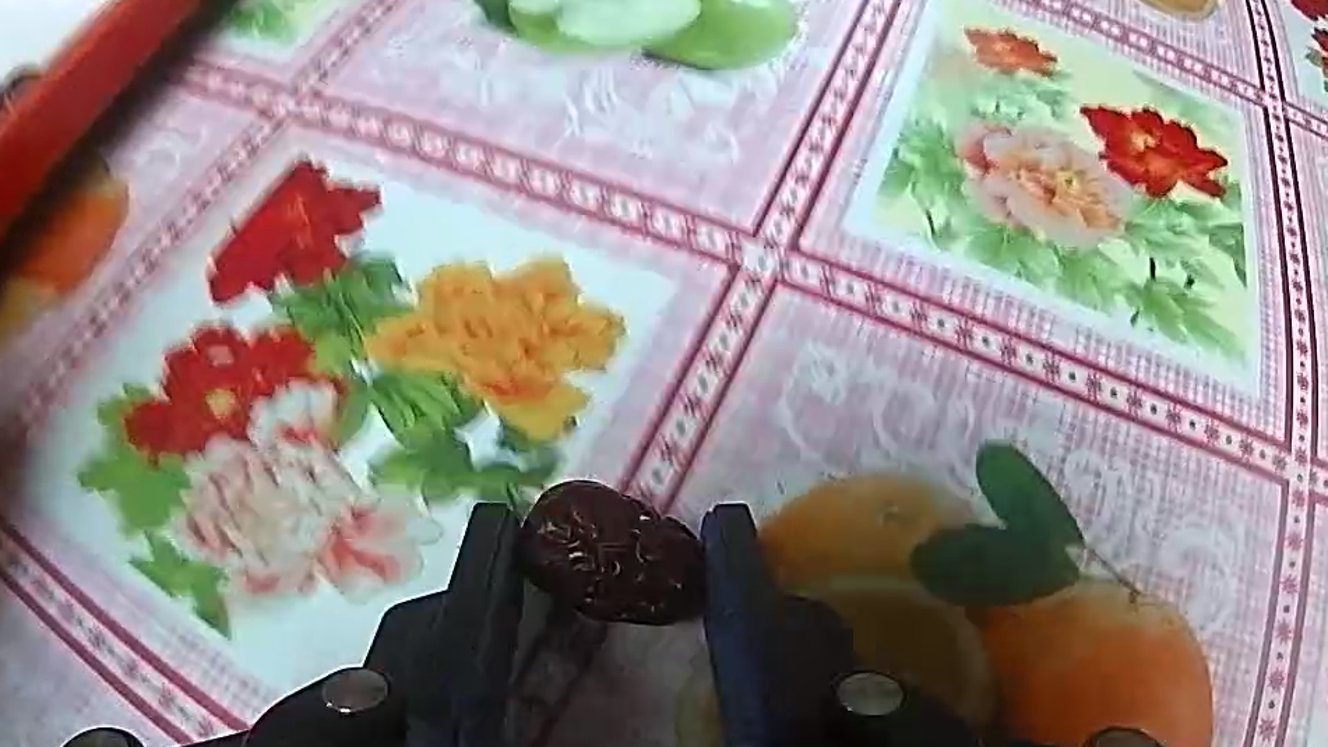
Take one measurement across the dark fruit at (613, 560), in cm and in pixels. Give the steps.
Actual span: about 1.8 cm
Edge pixels: (586, 616), (643, 502)
Span in pixels = sqrt((643 - 586)^2 + (616 - 502)^2) = 127 px
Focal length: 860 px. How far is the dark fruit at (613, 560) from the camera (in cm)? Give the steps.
Depth = focal length * actual span / span in pixels = 860 * 1.8 / 127 = 12.2 cm
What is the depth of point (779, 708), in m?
0.08
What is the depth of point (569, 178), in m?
0.17
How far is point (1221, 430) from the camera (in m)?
0.13
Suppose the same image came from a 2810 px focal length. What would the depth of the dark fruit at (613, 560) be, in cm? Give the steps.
Depth = focal length * actual span / span in pixels = 2810 * 1.8 / 127 = 39.8 cm
